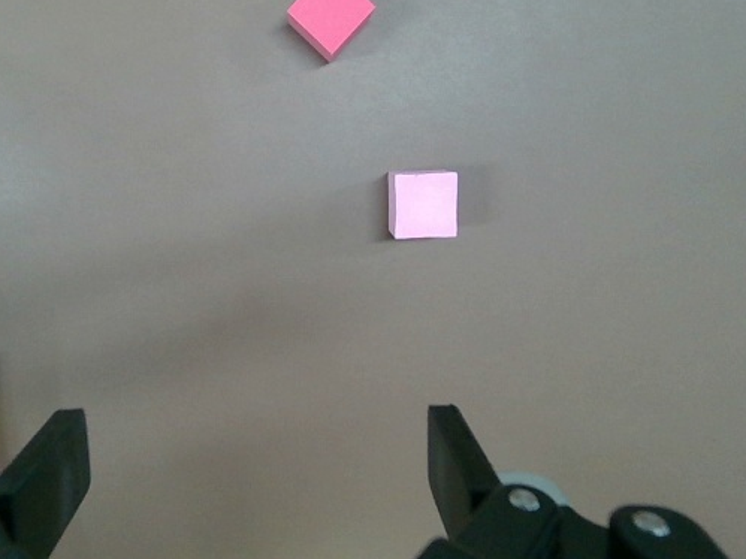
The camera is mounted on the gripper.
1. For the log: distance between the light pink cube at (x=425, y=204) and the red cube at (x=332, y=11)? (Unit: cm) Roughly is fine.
20 cm.
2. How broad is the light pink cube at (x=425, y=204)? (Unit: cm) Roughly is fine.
7 cm.
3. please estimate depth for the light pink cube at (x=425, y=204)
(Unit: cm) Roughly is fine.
56 cm.
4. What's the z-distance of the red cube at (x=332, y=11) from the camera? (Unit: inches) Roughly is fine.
22 in.
